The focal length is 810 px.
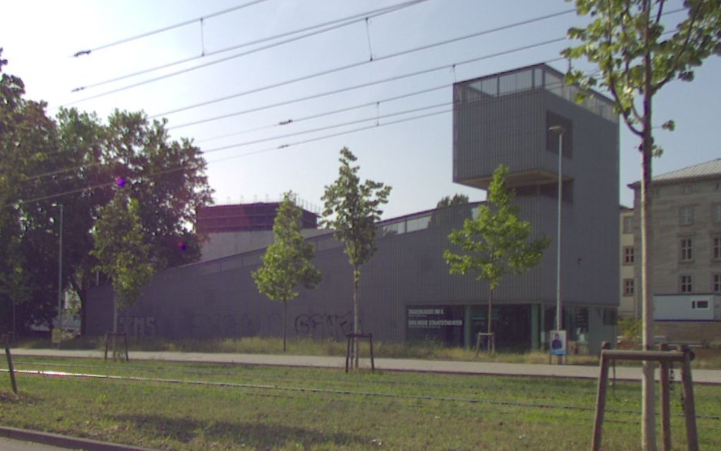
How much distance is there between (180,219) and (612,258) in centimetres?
4028

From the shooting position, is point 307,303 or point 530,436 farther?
point 307,303

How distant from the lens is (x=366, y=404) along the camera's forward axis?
39.1 ft

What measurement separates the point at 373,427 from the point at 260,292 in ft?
103

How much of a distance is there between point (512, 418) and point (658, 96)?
4626mm

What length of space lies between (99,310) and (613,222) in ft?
119

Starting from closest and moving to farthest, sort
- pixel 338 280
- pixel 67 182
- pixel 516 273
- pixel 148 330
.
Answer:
pixel 516 273
pixel 338 280
pixel 148 330
pixel 67 182

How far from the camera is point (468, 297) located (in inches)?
1613

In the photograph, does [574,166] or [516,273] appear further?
[574,166]

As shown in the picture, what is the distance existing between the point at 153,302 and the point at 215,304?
645cm

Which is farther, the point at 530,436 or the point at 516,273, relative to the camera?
the point at 516,273

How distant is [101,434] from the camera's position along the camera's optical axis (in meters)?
8.75

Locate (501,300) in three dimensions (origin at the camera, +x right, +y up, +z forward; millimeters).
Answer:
(6613, -3515, 39928)

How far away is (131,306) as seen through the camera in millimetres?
47603

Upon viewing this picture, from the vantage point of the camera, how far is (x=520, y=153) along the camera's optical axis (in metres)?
40.1

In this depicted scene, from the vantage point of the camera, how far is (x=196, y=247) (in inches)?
3005

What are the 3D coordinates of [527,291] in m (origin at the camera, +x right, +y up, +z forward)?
(7.65, -3.07, 39.22)

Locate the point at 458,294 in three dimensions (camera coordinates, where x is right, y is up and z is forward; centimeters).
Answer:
(477, -341, 4136)

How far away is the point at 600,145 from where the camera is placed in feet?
148

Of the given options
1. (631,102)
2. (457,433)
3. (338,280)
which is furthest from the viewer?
(338,280)

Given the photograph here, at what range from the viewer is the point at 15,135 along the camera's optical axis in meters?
13.3

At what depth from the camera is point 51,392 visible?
1418cm

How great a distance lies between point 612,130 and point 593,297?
29.9 feet
